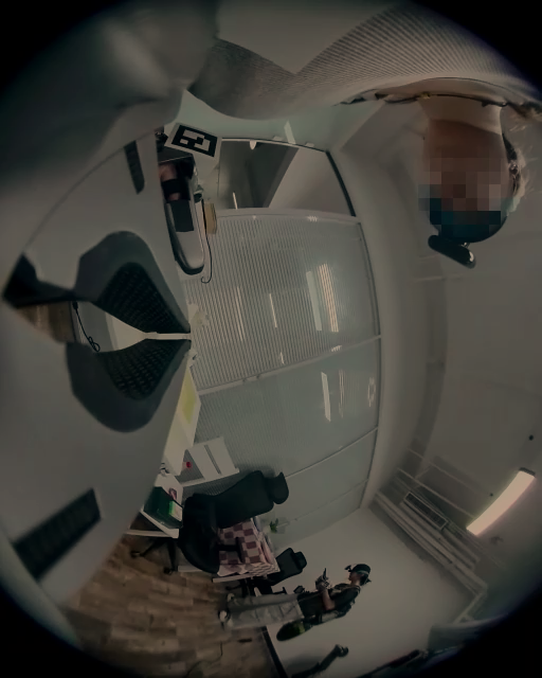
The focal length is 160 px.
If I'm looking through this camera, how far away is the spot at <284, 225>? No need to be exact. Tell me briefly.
Around 98 centimeters.
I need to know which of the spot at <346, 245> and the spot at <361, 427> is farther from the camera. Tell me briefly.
The more distant is the spot at <361, 427>.
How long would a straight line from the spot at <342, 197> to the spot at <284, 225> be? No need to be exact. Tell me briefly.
Best guess: 79 centimeters.
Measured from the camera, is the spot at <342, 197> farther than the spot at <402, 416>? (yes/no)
no
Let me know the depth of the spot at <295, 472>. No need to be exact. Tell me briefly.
Around 124 centimeters.
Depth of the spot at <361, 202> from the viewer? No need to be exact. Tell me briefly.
That's 112 centimeters.
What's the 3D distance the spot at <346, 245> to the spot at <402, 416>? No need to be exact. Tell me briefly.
Close to 214 centimeters.
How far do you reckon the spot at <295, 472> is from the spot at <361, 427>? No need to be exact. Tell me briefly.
About 81 centimeters, straight-line.
